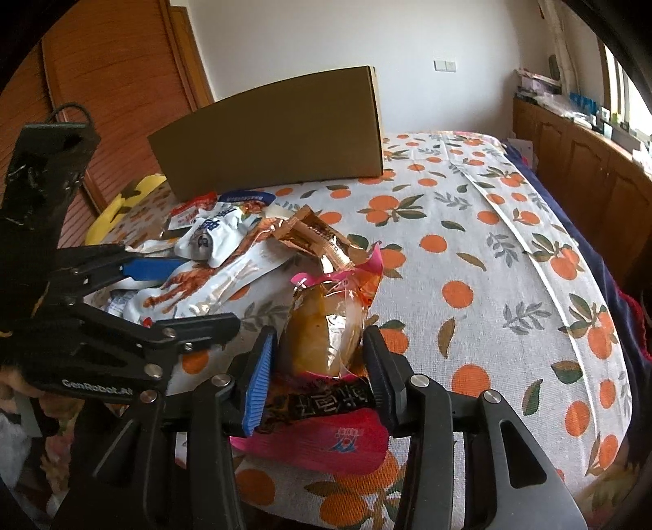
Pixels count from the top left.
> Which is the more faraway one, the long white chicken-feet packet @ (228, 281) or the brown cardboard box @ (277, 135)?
brown cardboard box
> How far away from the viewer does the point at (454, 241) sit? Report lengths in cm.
16.4
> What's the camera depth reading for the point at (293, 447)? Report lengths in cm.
8.2
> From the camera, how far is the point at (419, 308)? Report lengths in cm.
13.4
